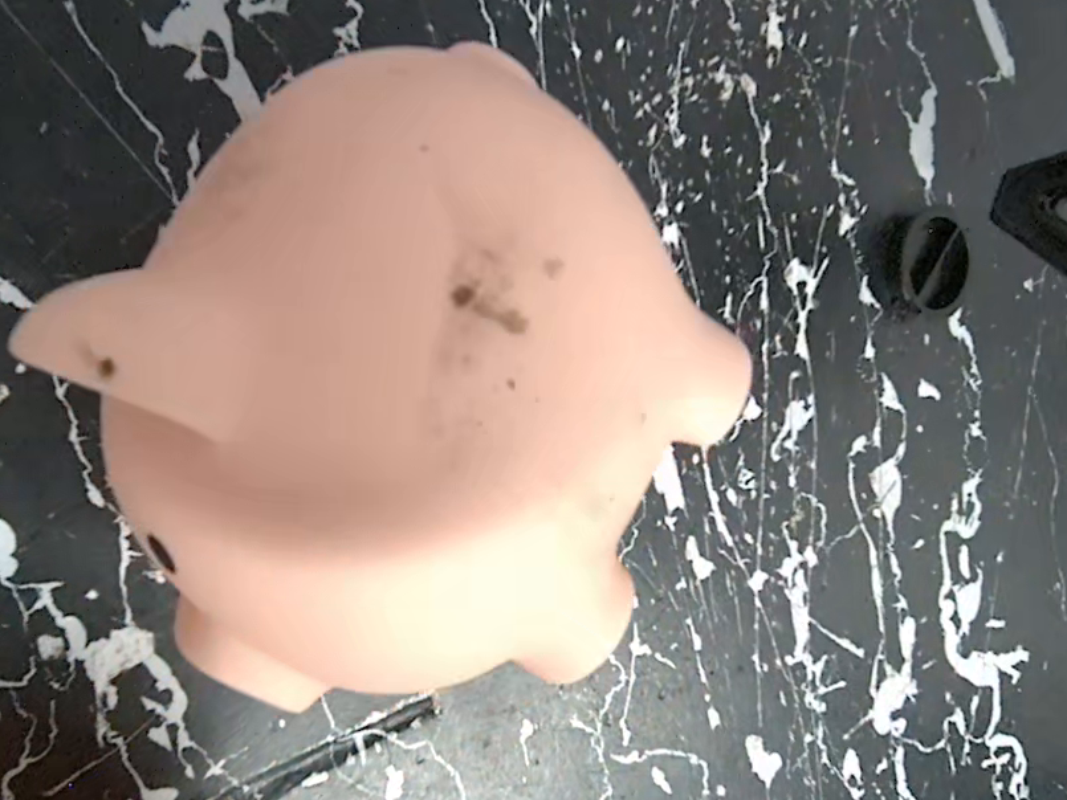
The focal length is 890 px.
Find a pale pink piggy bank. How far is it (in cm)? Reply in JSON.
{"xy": [403, 356], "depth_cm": 12.5}
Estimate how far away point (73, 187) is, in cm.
19.6
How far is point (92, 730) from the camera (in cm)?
21.1
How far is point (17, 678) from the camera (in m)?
0.203
